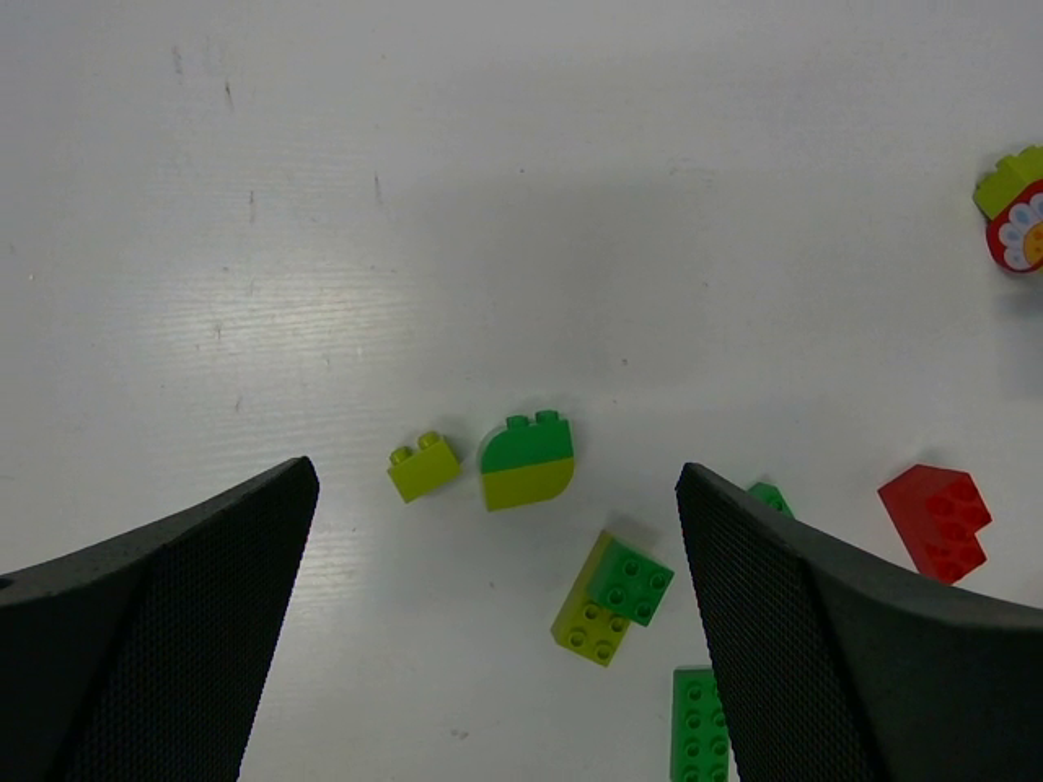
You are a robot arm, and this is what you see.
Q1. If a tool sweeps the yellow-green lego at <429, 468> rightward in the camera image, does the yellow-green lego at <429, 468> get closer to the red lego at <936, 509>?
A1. Yes

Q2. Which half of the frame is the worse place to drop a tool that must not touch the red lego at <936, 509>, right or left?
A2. Right

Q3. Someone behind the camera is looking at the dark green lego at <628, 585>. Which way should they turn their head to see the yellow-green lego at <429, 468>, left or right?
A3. Left

